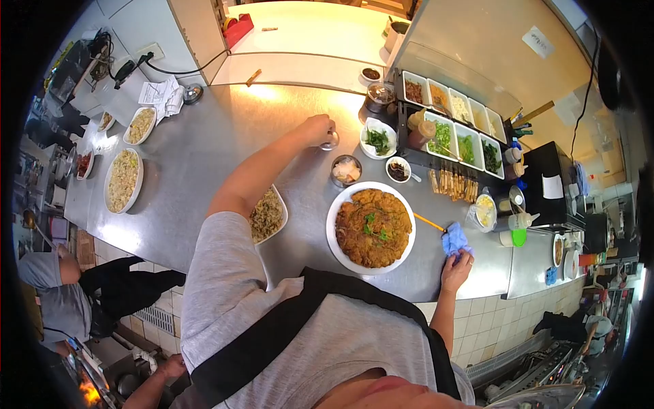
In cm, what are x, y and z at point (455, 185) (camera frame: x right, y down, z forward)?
(37.8, -9.2, 56.4)

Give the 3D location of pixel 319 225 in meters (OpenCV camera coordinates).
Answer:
(-0.034, 0.025, 0.518)

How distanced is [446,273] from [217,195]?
0.577m

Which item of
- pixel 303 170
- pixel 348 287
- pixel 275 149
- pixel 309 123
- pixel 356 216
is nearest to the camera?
pixel 348 287

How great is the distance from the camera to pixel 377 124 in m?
0.526

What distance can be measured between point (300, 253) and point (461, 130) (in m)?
0.631

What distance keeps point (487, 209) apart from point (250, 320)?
712 millimetres

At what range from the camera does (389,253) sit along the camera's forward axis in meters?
0.491

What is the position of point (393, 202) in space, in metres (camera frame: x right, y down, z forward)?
(0.150, -0.032, 0.507)

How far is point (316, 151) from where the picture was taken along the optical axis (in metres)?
0.552

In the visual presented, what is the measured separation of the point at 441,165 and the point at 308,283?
53.0cm

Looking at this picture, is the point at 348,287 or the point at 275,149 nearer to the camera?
the point at 348,287

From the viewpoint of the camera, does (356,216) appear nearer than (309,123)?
No

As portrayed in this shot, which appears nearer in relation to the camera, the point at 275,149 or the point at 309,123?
the point at 275,149

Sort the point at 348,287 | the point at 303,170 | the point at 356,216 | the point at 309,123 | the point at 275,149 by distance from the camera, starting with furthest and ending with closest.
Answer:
the point at 303,170
the point at 356,216
the point at 309,123
the point at 275,149
the point at 348,287

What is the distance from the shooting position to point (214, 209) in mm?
291

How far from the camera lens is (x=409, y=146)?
19.70 inches

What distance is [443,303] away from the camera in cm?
46.9

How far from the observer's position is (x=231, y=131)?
0.518m

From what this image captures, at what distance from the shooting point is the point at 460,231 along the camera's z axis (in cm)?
52.8

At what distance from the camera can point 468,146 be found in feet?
1.810

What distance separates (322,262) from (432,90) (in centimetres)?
64.2

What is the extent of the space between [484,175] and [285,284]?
73.7 cm
